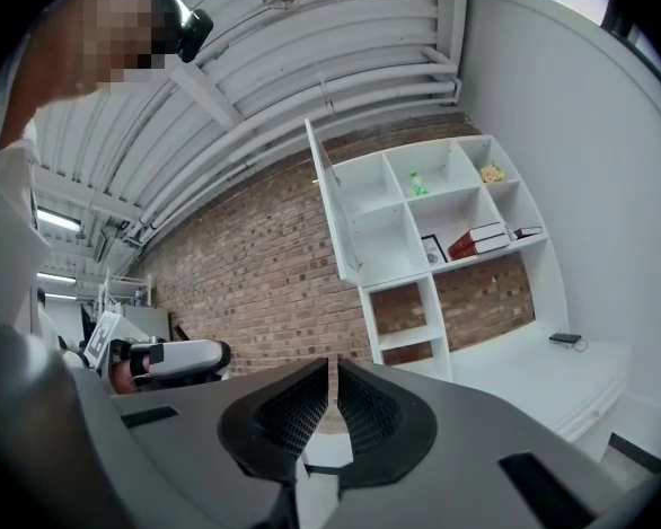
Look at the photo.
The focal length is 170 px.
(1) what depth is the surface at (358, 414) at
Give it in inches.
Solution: I'd say 2.9 in.
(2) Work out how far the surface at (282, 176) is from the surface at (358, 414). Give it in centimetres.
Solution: Just about 156.6 cm.
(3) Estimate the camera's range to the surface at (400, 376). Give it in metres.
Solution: Maybe 0.076 m.
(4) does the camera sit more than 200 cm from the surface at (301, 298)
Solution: no
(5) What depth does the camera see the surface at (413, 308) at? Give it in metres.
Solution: 0.866 m or so.
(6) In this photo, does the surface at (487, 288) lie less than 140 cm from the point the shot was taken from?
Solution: yes
